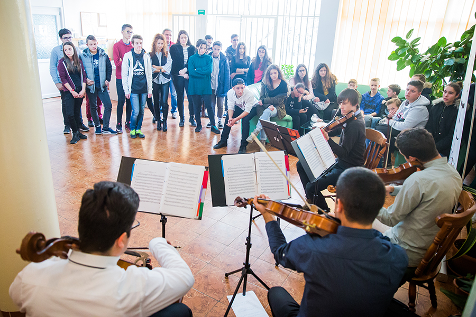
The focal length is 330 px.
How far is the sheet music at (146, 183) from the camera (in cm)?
194.9
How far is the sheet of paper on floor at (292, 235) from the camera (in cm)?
291.6
